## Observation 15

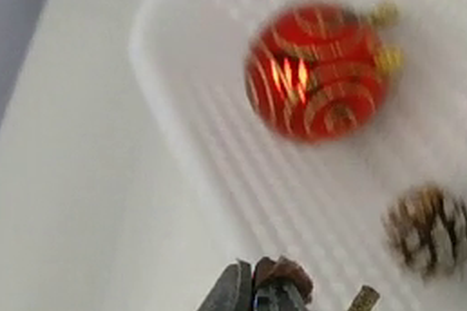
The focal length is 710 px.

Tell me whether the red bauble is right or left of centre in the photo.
Right.
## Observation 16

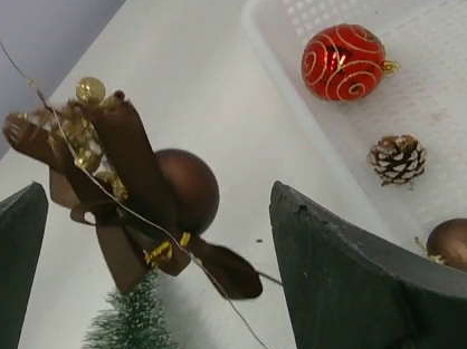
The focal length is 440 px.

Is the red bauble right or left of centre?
Right.
